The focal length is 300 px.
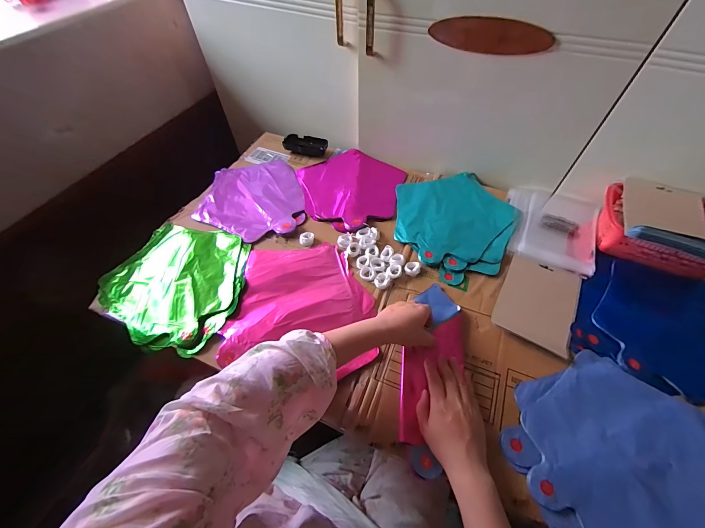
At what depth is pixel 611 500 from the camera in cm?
36.8

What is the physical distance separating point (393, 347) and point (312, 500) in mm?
288

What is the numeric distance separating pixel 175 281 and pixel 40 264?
47.8 cm

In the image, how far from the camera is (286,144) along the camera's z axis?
2.517 feet

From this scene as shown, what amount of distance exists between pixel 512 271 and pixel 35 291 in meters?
1.16

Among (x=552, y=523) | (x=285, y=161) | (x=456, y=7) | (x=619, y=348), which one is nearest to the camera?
(x=552, y=523)

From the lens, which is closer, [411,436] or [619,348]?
[411,436]

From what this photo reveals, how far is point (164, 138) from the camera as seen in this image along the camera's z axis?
3.116 ft

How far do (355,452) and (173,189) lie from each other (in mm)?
972

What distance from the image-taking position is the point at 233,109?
0.98 m

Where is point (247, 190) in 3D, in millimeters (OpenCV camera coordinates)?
(-242, -168, 698)

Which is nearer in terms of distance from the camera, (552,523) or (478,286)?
(552,523)

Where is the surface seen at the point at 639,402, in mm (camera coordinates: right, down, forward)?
(412, 200, 436)

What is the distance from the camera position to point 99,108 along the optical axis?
2.778 feet

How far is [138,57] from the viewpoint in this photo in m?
0.85

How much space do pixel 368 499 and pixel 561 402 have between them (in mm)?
357

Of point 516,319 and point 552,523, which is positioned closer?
point 552,523

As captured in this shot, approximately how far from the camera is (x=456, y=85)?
62.6 centimetres

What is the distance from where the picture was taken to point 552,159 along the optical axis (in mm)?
636

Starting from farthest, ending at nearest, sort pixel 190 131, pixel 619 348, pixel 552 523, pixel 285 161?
1. pixel 190 131
2. pixel 285 161
3. pixel 619 348
4. pixel 552 523

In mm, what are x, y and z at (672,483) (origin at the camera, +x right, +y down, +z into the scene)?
(407, 279, 387)

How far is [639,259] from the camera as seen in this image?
0.57 metres

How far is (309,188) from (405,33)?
0.35 m
